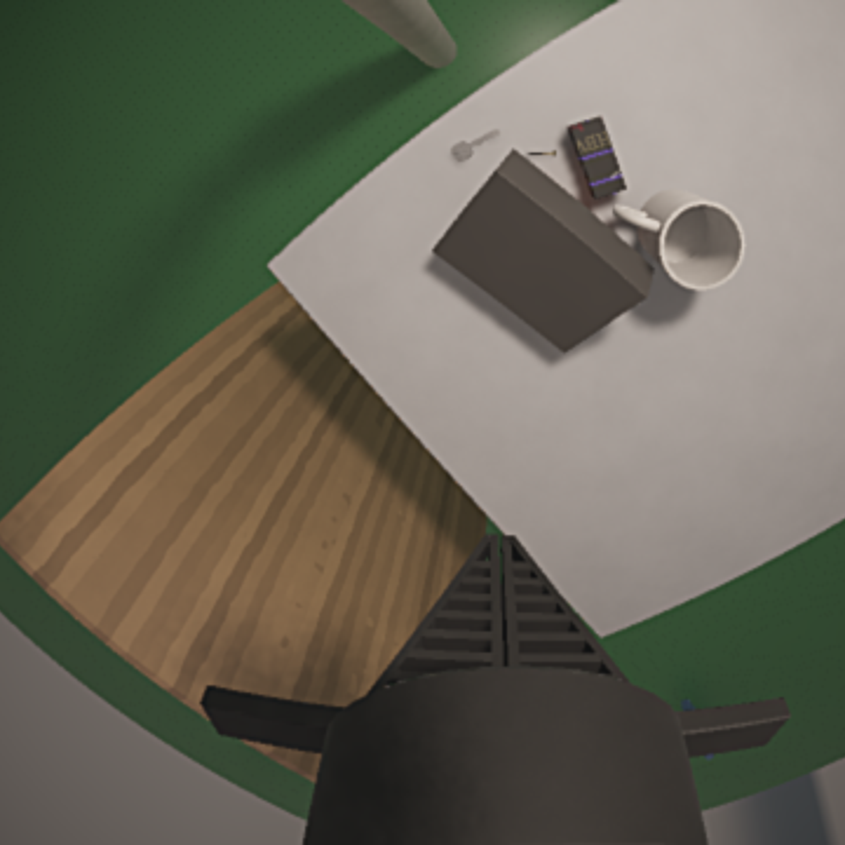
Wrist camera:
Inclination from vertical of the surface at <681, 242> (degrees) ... 89 deg
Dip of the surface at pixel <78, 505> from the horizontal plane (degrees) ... 90 deg
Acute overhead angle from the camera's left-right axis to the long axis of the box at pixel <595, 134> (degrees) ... 66 deg
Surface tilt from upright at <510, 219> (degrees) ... 60 deg
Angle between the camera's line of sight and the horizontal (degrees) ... 58 deg
